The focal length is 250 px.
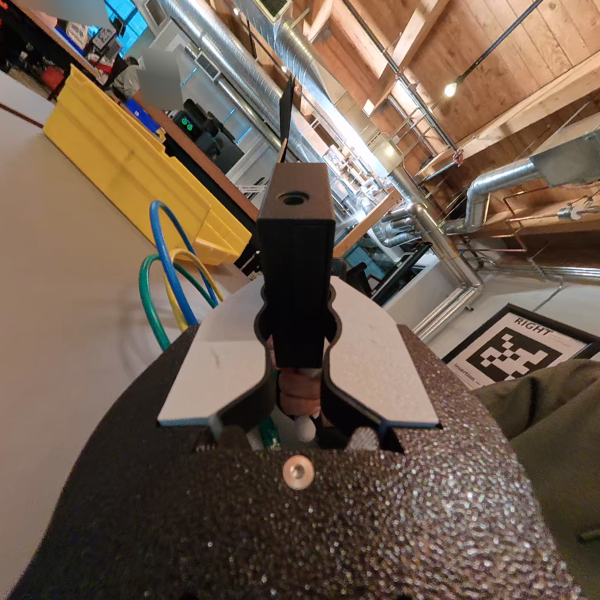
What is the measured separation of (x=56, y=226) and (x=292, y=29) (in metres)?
4.247

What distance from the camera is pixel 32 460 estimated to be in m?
0.102

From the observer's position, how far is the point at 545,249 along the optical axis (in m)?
3.073

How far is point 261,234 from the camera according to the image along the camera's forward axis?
0.085m

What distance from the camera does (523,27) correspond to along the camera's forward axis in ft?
6.631

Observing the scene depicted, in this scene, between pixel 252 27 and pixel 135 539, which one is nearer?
pixel 135 539

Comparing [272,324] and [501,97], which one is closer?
[272,324]

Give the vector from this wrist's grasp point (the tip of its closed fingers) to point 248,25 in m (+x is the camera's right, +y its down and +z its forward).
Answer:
(-0.836, -4.492, 3.981)

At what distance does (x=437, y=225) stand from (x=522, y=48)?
1.718 meters

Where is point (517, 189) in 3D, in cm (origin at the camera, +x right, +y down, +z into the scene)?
(268.5, -136.5, 310.1)

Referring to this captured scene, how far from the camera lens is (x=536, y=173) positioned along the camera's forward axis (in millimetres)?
1981

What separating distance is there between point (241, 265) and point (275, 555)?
0.803 m

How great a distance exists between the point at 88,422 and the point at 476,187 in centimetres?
333.9

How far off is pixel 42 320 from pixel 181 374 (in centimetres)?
14.3

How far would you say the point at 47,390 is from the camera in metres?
0.125

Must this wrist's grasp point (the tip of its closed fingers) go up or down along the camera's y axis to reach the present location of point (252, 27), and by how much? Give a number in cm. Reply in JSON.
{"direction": "up", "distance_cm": 452.5}

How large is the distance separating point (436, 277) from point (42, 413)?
181.06 inches

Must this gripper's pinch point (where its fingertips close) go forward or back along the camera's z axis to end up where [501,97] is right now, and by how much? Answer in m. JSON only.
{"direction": "forward", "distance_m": 2.375}

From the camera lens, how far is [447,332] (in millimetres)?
3656

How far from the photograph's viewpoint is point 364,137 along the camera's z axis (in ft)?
11.108

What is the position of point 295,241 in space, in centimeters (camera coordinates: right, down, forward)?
(-0.2, -2.0, 8.6)

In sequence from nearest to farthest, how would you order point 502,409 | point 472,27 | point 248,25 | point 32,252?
point 32,252, point 502,409, point 472,27, point 248,25

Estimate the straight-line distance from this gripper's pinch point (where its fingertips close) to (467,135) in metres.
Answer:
4.162

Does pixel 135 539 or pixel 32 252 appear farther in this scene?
pixel 32 252

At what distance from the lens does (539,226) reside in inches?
107.04

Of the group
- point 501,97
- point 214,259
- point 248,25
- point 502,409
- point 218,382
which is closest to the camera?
point 218,382

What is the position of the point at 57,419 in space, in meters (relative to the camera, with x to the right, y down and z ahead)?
(-0.115, 0.057, 0.119)
